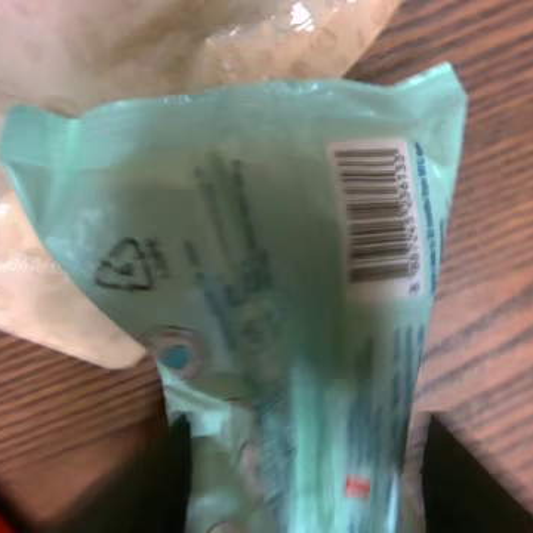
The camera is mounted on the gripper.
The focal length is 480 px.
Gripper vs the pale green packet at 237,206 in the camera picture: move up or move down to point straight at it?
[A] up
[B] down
[A] up
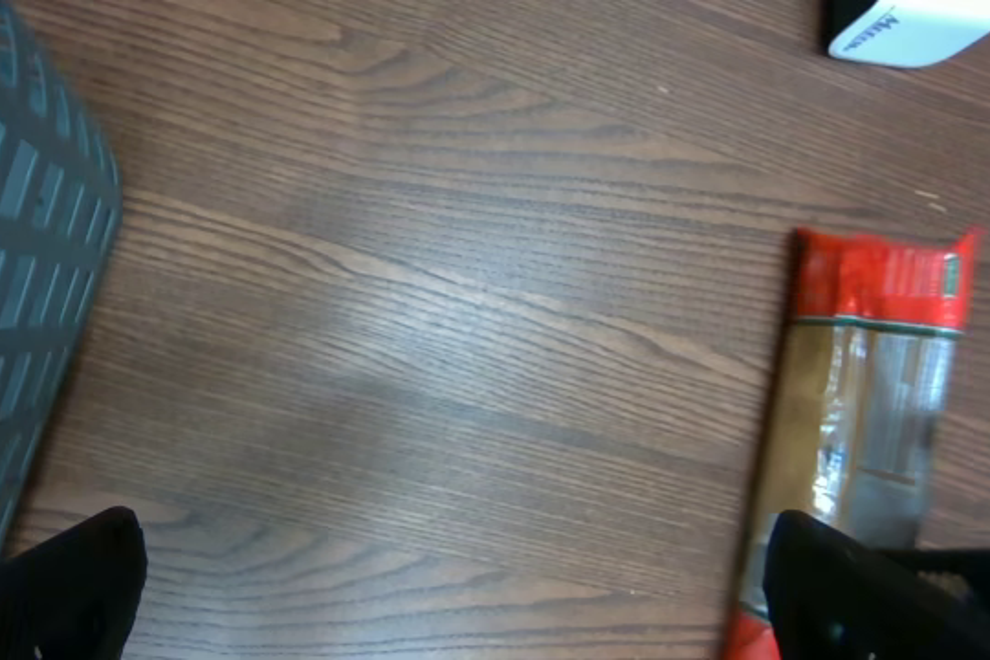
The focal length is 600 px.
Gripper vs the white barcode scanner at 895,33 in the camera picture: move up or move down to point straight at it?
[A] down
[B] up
[B] up
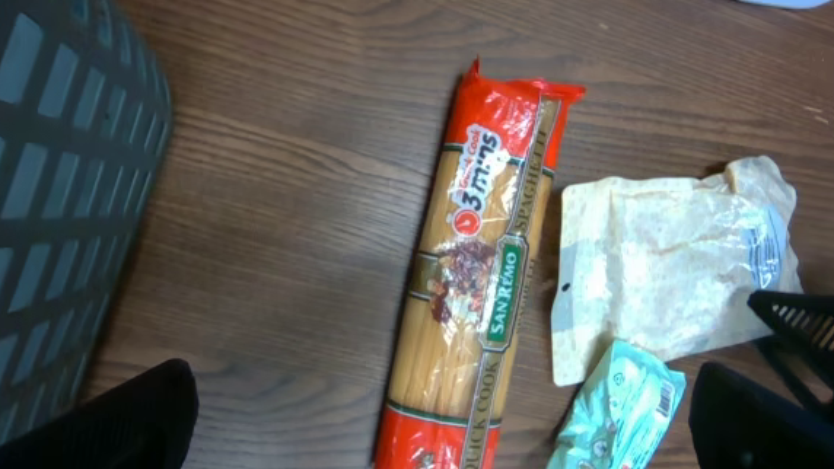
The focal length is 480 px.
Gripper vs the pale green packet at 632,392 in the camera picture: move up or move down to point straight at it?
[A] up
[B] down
[B] down
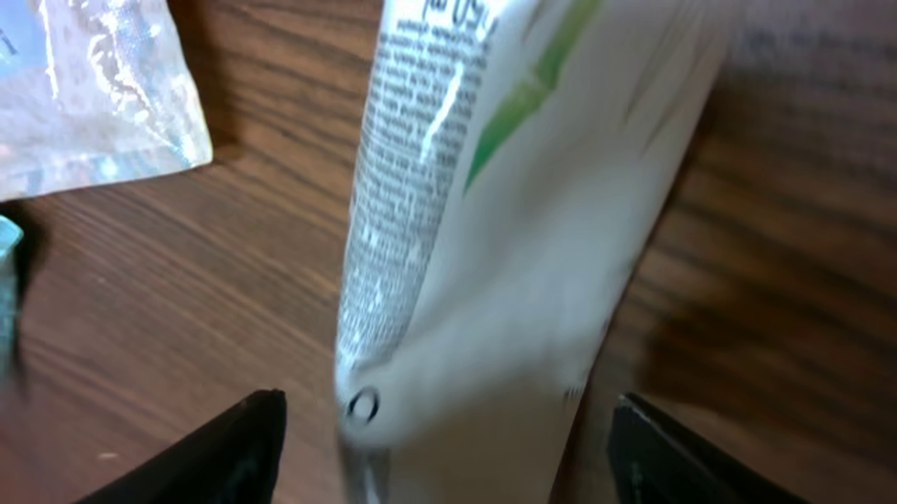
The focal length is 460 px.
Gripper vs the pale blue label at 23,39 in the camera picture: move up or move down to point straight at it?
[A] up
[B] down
[A] up
